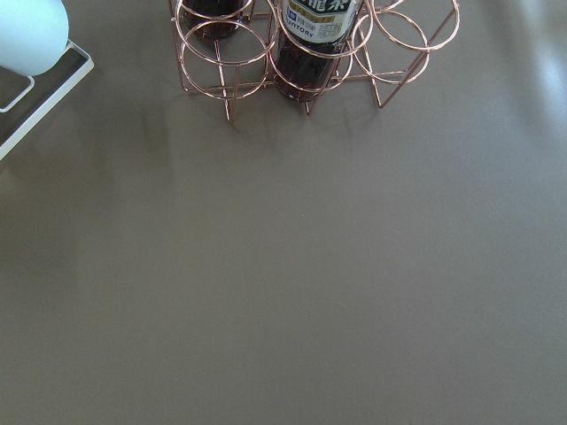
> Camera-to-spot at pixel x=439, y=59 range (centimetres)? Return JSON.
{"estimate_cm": 50.6}
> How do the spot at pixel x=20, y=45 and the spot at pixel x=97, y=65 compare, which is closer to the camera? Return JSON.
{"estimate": "spot at pixel x=20, y=45"}
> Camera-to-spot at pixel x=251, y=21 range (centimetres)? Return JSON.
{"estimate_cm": 47.2}
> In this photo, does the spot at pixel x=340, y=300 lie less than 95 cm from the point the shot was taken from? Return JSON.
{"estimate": true}
